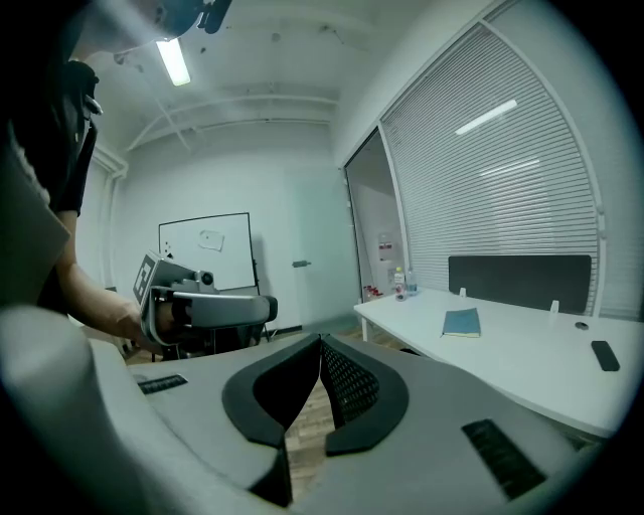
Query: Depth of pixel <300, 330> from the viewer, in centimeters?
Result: I'd say 203.6 cm.
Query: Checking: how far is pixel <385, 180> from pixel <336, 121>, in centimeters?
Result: My estimate is 124.3 cm.
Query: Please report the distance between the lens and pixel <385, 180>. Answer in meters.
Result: Depth: 2.224 m.
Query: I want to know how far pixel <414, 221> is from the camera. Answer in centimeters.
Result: It's roughly 108.1 cm from the lens.
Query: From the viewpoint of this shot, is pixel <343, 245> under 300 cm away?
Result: yes
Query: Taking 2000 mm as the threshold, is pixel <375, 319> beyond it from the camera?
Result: no
